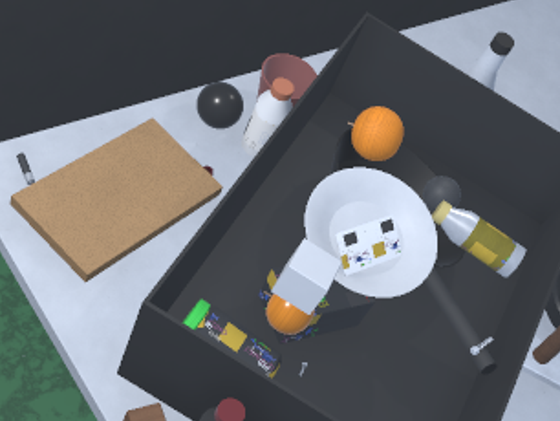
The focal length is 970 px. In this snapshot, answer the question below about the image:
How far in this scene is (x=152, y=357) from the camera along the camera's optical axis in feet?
3.55

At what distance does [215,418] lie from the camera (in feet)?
3.32

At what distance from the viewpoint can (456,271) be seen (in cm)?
138.6

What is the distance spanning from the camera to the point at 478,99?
4.580 ft

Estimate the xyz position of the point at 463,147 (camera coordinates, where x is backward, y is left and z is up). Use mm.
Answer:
(-1466, -280, 96)

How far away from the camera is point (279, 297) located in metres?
1.14

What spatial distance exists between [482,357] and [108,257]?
477 millimetres

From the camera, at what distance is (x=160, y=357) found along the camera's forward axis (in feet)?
3.53

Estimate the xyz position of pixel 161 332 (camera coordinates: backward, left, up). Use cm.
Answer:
(-103.7, 12.6, -13.0)

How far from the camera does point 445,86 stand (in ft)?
4.62

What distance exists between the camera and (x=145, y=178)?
1.30 m
